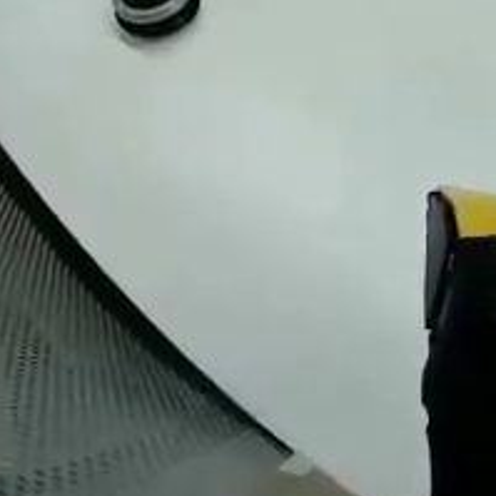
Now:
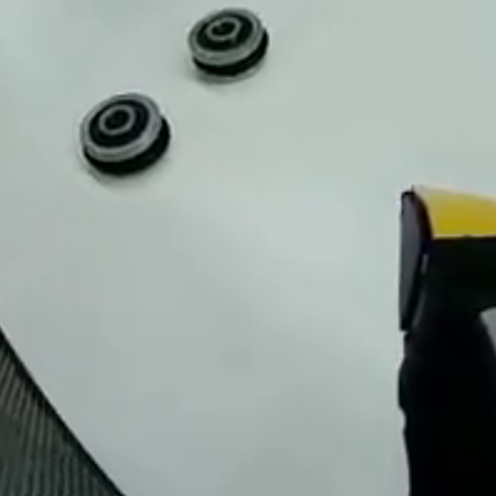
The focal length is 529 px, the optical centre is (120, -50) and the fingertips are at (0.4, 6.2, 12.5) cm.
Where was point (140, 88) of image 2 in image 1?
out of view
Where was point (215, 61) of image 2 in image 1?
out of view
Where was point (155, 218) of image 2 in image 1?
[188, 84]
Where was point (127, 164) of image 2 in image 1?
[159, 26]
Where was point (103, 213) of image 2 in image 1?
[138, 76]
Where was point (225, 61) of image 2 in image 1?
out of view
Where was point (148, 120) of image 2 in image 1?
out of view
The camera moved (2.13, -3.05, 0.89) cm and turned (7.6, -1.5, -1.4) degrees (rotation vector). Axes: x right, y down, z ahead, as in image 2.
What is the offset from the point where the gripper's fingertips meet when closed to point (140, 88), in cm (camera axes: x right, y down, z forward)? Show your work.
Match in image 1: out of view, so can't triangulate
Depth ≈ 29.1 cm
Right of the camera ≈ 1.1 cm
Down from the camera ≈ 7.8 cm
Offset = (right, down, depth) − fingertips = (1.1, 7.8, 29.1) − (0.4, 6.2, 12.5) = (0.7, 1.6, 16.6) cm
If I closed now, would that point be between the fingertips? no
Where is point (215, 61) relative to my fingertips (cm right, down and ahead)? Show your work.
Match in image 1: out of view, so can't triangulate
Depth ≈ 26.8 cm
Right of the camera = (x − centre x) × depth / focal length = (215 − 120) × 26.8 / 529 = 4.8 cm
Down from the camera = (y − centre y) × depth / focal length = (61 − (-50)) × 26.8 / 529 = 5.6 cm
Offset = (right, down, depth) − fingertips = (4.8, 5.6, 26.8) − (0.4, 6.2, 12.5) = (4.4, -0.6, 14.3) cm
If I closed now, would that point be between the fingertips? no
